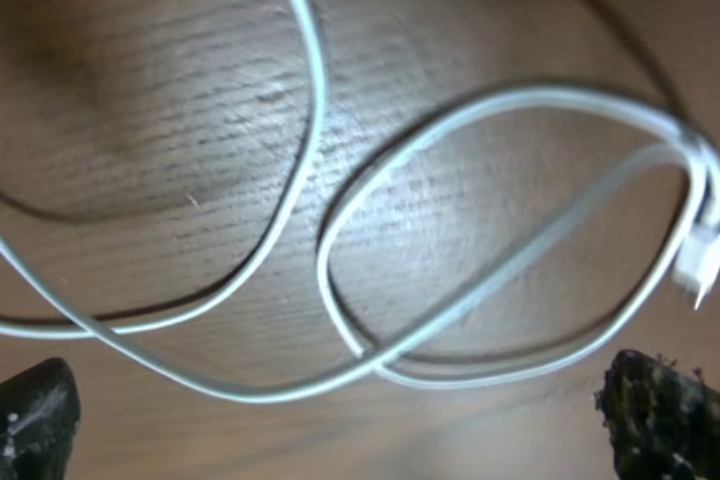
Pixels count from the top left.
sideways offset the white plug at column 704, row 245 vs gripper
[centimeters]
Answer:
Right 10 centimeters
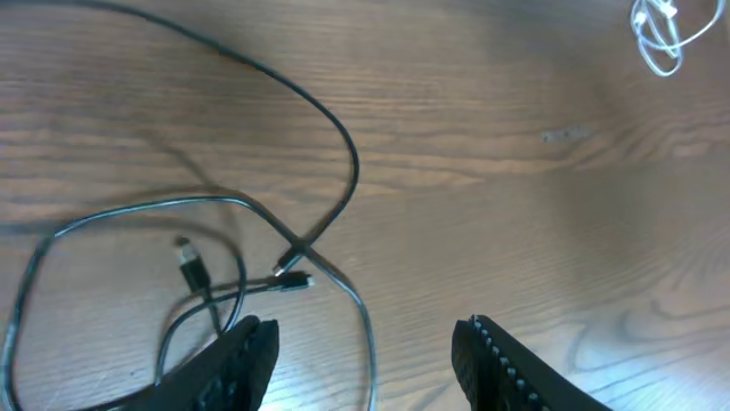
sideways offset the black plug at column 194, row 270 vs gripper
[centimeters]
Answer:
Left 12 centimeters
